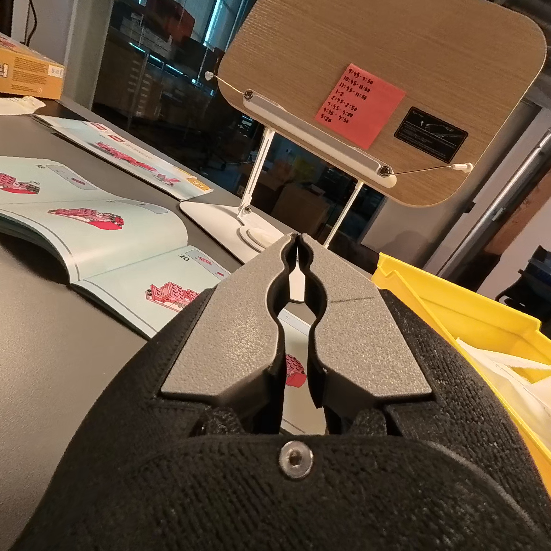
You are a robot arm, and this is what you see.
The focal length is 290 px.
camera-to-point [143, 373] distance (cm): 7.4
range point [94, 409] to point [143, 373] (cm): 1.1
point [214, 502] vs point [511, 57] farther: point [511, 57]
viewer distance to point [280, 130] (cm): 34.3
